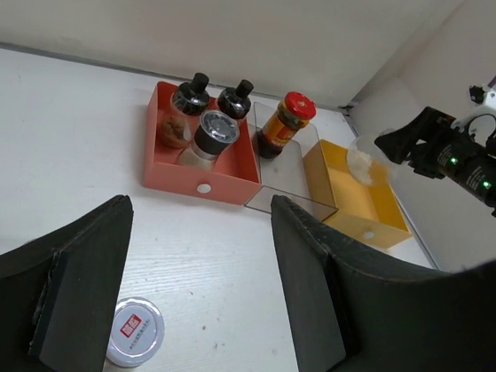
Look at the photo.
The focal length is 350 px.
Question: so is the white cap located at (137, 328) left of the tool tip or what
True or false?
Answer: true

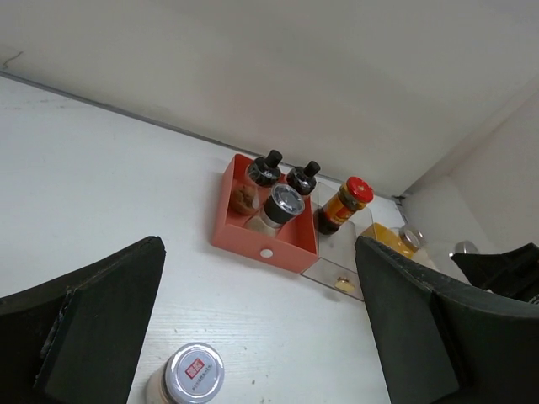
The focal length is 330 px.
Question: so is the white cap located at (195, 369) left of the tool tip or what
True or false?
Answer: true

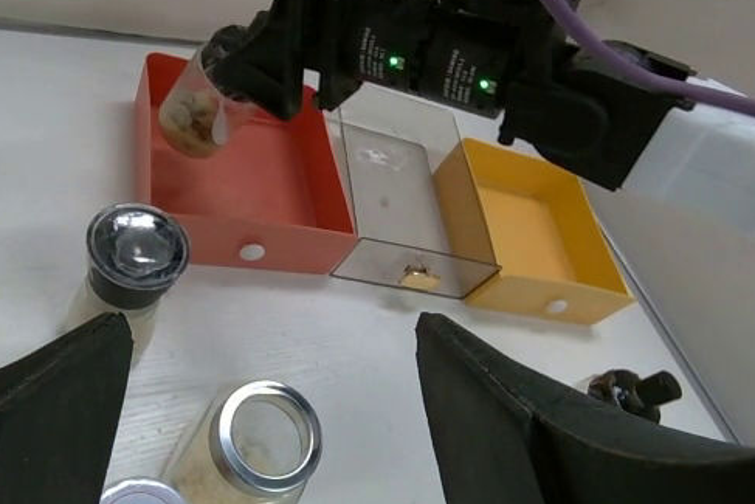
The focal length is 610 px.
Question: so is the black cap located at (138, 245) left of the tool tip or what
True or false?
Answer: true

